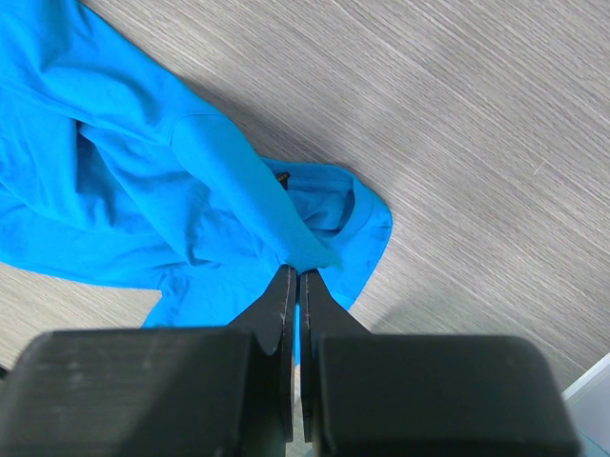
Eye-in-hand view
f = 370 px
<question>Tell me how far it is between point (x=85, y=152) and point (x=344, y=239). I need it in cm. Roughly is fine.</question>
<answer>24</answer>
<question>Tell me how far it is between point (x=211, y=210) and the cloth seen at (x=239, y=190). I need it in cm. Roughly is fine.</question>
<answer>12</answer>
<question>Tell me how far it is between point (x=165, y=279) and point (x=69, y=272). I need it in cm. Roughly is fine.</question>
<answer>10</answer>
<question>Tell me how far it is between point (x=436, y=214) and point (x=548, y=426). I need it in cm. Roughly is fine.</question>
<answer>32</answer>
<question>Find which of point (x=69, y=272) and the cloth seen at (x=239, y=190) lies farther from the camera.</question>
<answer>point (x=69, y=272)</answer>
<question>depth from camera for point (x=211, y=210)
I need it in cm. Roughly is fine.</question>
<answer>32</answer>
<question>How far into the scene is point (x=548, y=426), counting from the camera? I need it in cm. Roughly is fine.</question>
<answer>3</answer>
<question>What depth would a depth sensor at the camera report for point (x=436, y=214)? I need it in cm. Roughly is fine.</question>
<answer>33</answer>
